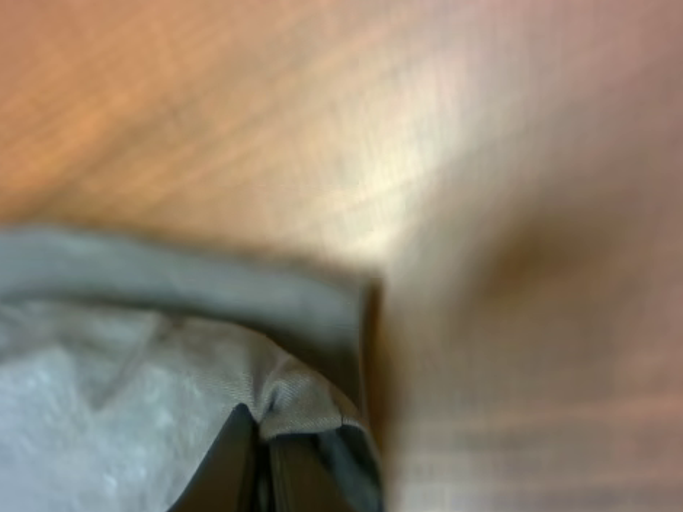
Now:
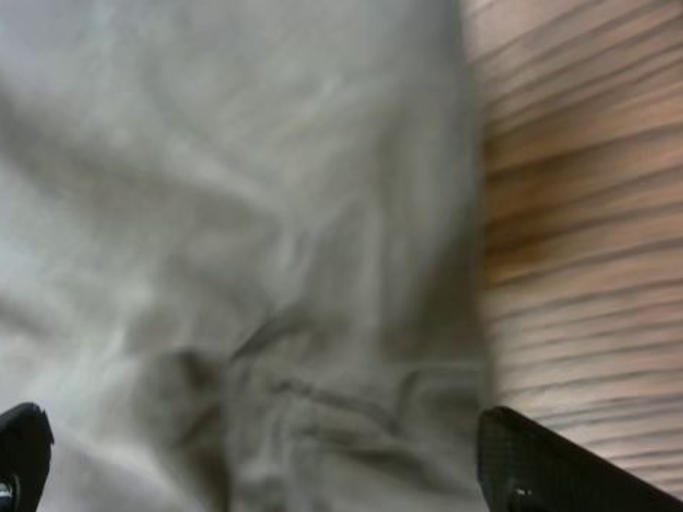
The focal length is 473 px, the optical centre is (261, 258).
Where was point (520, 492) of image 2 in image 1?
on the gripper
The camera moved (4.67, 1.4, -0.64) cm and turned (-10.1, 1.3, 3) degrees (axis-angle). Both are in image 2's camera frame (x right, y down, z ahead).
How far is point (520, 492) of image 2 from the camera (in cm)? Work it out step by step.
Same point in image 1: it moves with the camera, so can't triangulate
Depth by eye: about 8.0 cm
